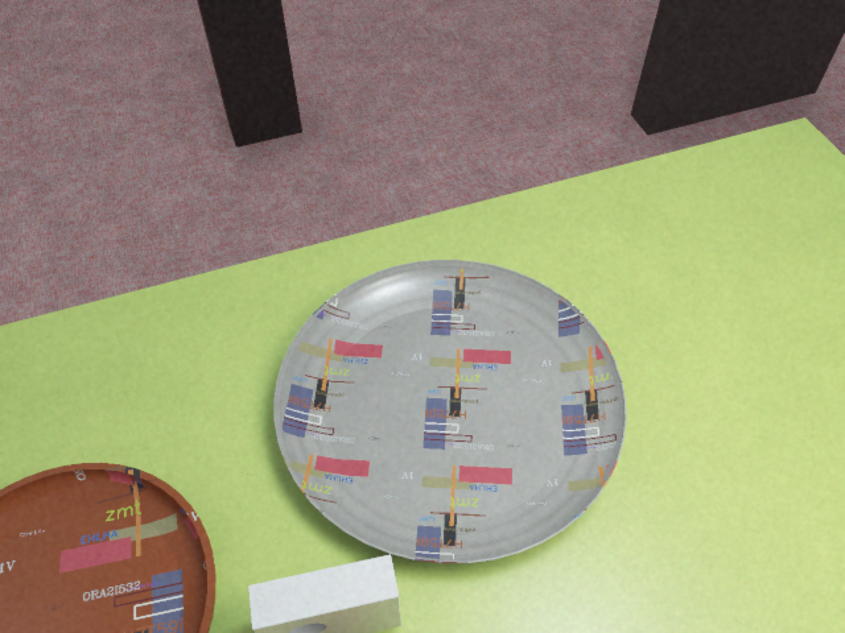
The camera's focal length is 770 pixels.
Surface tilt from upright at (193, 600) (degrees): 67
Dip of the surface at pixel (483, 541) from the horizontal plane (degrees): 24
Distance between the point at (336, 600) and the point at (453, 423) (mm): 169
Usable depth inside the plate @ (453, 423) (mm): 20
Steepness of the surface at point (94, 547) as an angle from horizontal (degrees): 0
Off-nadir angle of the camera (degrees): 37
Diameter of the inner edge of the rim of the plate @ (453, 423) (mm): 249
